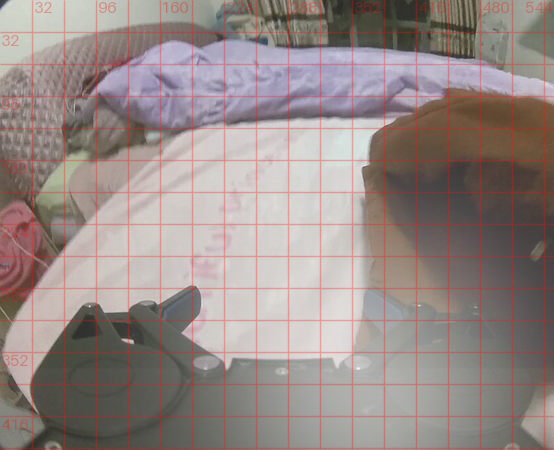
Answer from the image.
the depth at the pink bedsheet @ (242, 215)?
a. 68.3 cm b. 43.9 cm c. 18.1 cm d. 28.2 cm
d.
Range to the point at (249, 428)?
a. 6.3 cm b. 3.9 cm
b.
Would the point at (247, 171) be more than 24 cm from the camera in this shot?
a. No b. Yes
b.
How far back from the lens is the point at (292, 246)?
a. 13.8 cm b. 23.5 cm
b.
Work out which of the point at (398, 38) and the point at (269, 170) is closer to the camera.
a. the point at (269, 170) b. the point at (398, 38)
a.
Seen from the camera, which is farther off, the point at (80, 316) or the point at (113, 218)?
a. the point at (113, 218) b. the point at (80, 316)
a.
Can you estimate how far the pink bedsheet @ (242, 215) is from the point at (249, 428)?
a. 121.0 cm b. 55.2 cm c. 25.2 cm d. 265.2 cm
c.
